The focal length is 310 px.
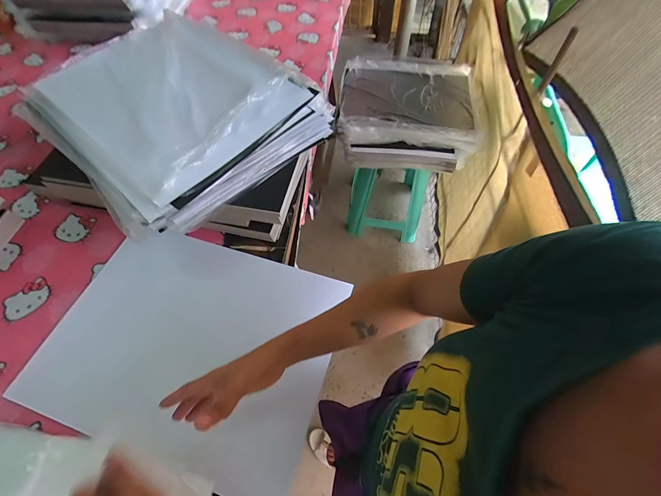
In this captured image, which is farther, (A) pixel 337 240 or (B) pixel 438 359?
(A) pixel 337 240

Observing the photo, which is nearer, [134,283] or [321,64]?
[134,283]

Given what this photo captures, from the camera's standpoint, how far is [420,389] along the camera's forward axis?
29.3 cm

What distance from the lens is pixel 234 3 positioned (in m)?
1.286

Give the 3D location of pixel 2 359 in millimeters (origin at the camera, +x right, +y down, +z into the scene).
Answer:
(-607, 206, 579)

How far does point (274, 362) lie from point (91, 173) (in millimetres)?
519

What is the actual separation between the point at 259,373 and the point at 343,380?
1.100 meters

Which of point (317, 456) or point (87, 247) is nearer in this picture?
point (87, 247)

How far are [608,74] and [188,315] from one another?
1.057 m

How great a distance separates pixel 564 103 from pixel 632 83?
0.525ft

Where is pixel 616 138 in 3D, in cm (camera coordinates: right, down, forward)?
(60.2, -23.2, 65.8)

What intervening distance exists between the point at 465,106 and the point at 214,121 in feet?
3.388

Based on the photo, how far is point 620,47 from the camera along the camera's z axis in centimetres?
70.7

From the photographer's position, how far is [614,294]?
0.667 feet

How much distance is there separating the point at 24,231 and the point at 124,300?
15.39 inches

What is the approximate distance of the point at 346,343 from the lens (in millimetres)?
453

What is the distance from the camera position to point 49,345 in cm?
52.3

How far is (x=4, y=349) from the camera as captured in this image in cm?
58.7

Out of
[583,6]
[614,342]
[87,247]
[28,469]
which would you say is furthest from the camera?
[583,6]

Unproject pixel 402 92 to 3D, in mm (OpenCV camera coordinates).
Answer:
(292, -635, 1276)

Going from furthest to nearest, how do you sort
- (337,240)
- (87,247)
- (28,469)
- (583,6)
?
(337,240) → (583,6) → (87,247) → (28,469)

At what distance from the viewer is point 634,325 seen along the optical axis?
0.614 ft

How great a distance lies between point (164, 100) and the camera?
67.8 centimetres
